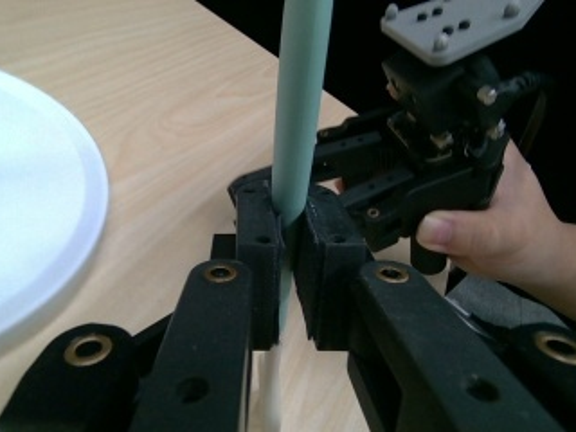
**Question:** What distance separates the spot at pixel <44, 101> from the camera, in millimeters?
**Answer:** 245 mm, roughly.

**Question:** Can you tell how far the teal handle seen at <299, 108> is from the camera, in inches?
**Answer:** The depth is 3 in.

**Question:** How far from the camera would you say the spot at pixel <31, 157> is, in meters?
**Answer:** Depth: 0.22 m.

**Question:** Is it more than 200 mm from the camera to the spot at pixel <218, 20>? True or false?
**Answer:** True

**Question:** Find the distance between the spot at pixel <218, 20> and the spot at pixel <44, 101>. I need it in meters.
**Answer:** Around 0.28 m, point to point.

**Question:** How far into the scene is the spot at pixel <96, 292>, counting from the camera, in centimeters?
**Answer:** 20 cm.

